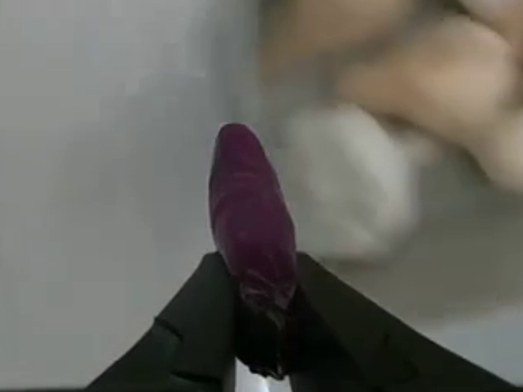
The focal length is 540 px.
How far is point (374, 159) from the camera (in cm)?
17.2
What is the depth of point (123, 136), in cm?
21.9
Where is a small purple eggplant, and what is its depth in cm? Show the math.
Position in the image: (250, 222)
Edge pixels: (222, 257), (295, 242)
Span in the image = sqrt((295 - 222)^2 + (257 - 242)^2) = 75 px
True span: about 1.4 cm
Depth = focal length * true span / span in the image = 540 * 1.4 / 75 = 10.1 cm
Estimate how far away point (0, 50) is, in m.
0.211
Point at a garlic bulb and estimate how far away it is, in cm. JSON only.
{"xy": [346, 0], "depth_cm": 18.1}
